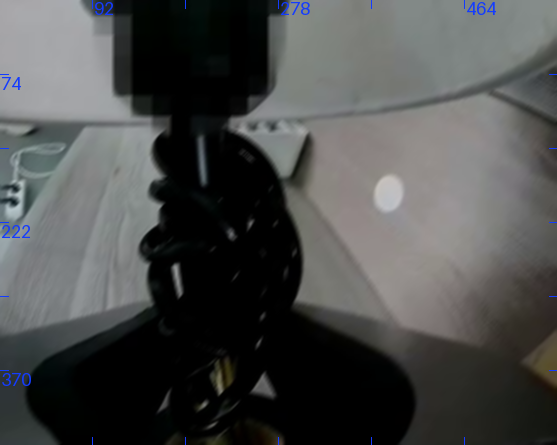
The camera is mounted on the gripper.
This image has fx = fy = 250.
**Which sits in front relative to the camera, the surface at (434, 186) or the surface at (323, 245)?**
surface at (434, 186)

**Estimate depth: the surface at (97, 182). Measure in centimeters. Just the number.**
34.3

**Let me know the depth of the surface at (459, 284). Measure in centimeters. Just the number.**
26.4

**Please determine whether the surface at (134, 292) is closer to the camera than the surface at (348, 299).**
yes

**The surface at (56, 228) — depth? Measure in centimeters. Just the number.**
25.5

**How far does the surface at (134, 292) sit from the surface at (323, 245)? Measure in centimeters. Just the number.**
28.0

